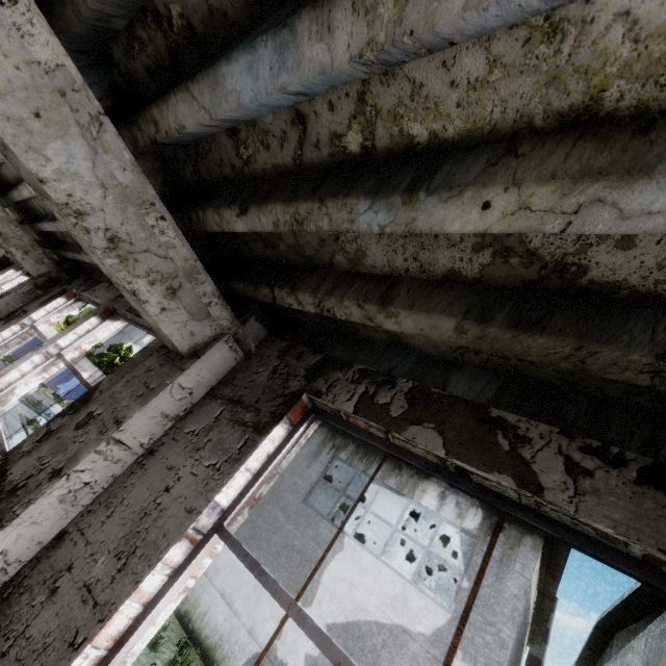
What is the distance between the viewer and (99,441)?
1941mm

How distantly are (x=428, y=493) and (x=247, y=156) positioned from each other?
11711 mm

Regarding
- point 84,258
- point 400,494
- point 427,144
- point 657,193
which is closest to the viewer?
point 657,193

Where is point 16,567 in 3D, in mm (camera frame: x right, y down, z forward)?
(-1647, 1219, 1730)

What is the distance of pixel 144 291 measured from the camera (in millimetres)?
2035

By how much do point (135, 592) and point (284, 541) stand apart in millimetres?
11518

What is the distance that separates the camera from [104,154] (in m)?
1.68

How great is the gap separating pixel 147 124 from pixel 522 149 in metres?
1.80

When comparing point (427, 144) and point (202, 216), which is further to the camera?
point (202, 216)

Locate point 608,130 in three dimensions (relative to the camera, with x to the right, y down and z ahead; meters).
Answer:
(0.68, -0.50, 0.83)

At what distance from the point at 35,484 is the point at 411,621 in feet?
33.8

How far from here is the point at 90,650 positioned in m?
1.37

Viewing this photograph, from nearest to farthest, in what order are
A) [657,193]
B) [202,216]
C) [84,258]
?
[657,193] < [202,216] < [84,258]

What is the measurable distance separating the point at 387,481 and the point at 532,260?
11.9 meters

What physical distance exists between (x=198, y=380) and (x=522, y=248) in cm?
205

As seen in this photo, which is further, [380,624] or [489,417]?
[380,624]

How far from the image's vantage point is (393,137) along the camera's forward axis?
3.87 ft

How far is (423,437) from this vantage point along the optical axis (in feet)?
5.15

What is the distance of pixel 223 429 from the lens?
2031 millimetres

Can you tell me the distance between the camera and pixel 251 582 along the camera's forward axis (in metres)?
10.7

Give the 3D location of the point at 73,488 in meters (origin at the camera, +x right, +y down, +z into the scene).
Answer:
(-1.45, 0.87, 1.86)

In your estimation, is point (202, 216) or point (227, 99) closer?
point (227, 99)

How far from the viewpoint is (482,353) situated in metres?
1.61
